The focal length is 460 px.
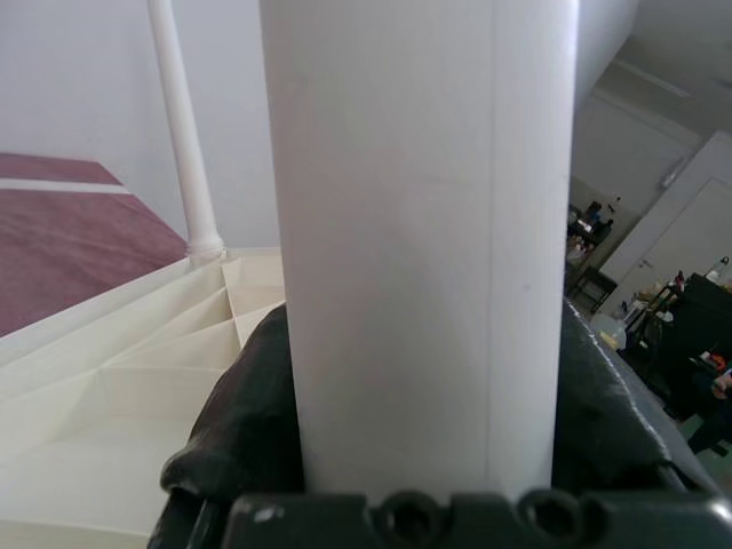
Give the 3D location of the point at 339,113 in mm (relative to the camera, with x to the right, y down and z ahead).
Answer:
(-3, -20, 62)

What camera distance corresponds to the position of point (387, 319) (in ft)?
0.201

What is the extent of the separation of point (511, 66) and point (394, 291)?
0.032 meters

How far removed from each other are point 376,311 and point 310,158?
0.075ft

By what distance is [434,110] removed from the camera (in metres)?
0.059

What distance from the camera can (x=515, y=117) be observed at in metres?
0.061

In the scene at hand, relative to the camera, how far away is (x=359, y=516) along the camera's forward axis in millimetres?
56

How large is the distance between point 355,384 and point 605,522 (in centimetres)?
3.3

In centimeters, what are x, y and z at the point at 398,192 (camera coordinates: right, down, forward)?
(0.4, -1.0, 6.2)

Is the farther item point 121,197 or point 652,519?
point 121,197

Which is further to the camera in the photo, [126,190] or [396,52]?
[126,190]

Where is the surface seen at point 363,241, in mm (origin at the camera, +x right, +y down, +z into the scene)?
(0, -3, 64)

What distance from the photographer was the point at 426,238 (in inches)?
2.45

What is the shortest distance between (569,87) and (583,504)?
0.180 ft

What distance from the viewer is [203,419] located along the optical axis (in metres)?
0.061

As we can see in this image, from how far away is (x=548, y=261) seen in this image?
6.5 cm

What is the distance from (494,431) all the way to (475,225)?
2.7 cm

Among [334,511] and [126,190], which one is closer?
[334,511]

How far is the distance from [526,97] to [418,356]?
0.119 feet

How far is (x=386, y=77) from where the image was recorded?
58 millimetres

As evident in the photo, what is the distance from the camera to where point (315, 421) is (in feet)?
0.197
